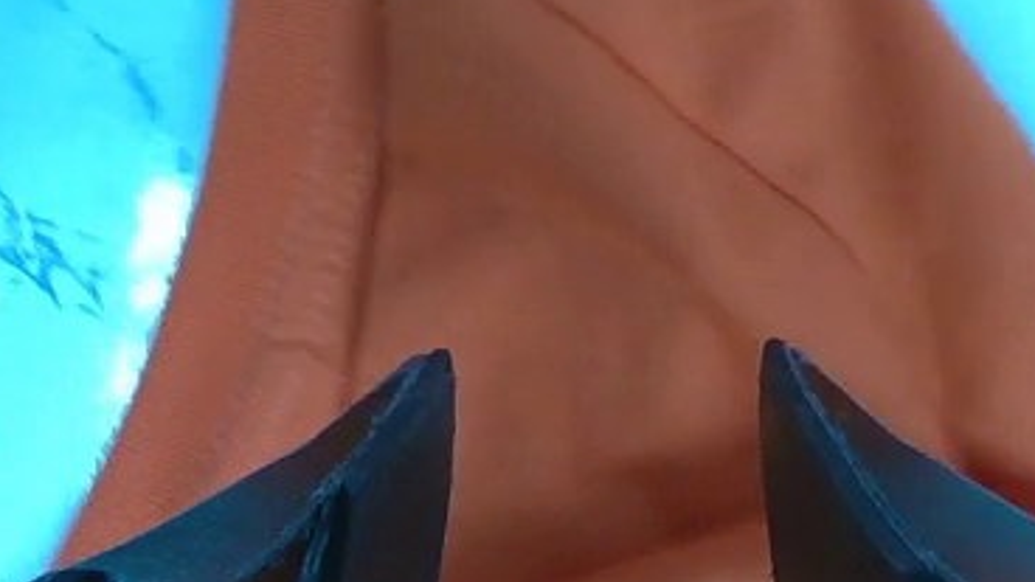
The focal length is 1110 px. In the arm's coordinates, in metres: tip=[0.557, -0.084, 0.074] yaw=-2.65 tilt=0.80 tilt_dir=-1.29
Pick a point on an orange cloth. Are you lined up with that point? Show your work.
Orange cloth: pixel (603, 102)
Where the gripper would land, going straight down: (550, 317)
Offset right in the picture ≈ 0.008 m
Offset up in the picture ≈ 0.038 m
Picture right, in the arm's axes = (cos(yaw), sin(yaw)) = (cos(-2.65), sin(-2.65)) = (-0.882, -0.472)
Picture up, in the arm's axes = (-sin(yaw), cos(yaw)) = (0.472, -0.882)
Move = offset right × picture right + offset up × picture up = 0.008 × (-0.882, -0.472) + 0.038 × (0.472, -0.882) = (0.011, -0.037) m
Goal = tip + move = (0.557, -0.084) + (0.011, -0.037) = (0.568, -0.121) m
Distance to move = √(0.011² + (-0.037)²) = 0.039 m
Lined up (within 0.02 m)? 0.039 ≥ 0.02, so no
